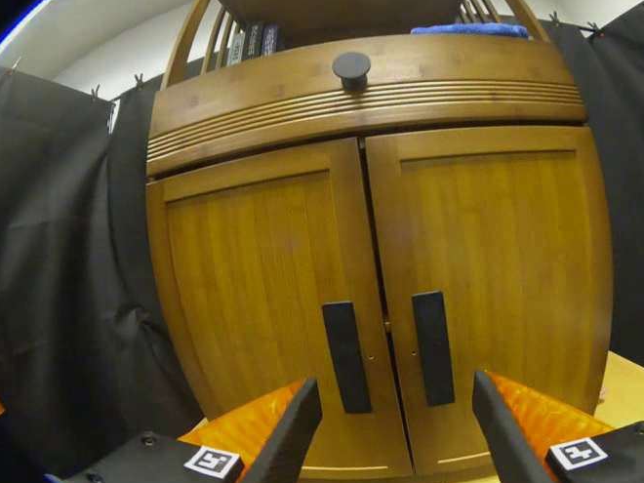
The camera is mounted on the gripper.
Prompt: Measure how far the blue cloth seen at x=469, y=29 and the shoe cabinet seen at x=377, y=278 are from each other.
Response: Approx. 0.43 m

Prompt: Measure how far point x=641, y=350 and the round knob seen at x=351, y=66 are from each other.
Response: Approx. 1.47 m

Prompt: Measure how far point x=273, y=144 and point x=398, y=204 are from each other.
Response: Approx. 0.16 m

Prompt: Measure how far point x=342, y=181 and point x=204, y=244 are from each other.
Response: Approx. 0.19 m

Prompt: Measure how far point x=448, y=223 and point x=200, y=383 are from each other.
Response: Approx. 0.41 m

